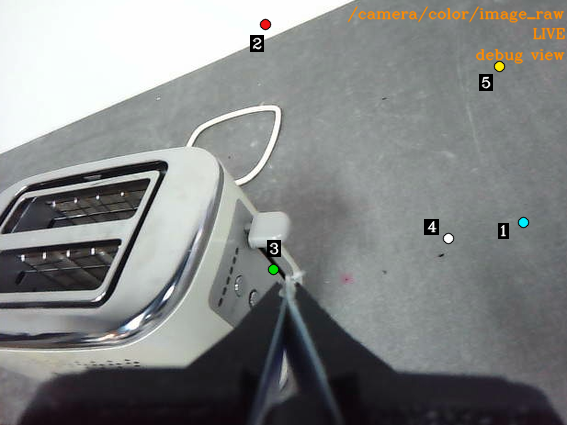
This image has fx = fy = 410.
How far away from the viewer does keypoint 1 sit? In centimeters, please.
36.0 centimetres
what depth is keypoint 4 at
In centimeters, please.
37.9 centimetres
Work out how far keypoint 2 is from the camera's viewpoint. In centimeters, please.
73.0 centimetres
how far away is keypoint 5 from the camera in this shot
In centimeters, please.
48.1 centimetres
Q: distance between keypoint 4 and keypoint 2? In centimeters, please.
53.3 centimetres
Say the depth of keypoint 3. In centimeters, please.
33.0 centimetres
